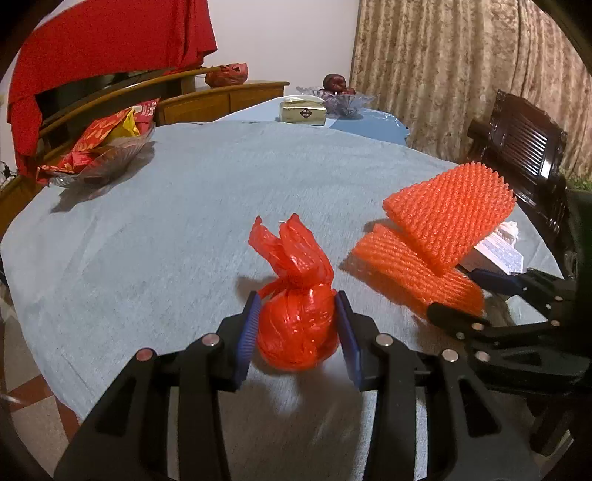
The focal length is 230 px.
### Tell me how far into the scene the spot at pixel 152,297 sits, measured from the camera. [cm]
15.9 cm

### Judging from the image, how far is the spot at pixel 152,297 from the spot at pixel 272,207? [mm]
159 mm

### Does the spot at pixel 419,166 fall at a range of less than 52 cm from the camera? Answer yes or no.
yes

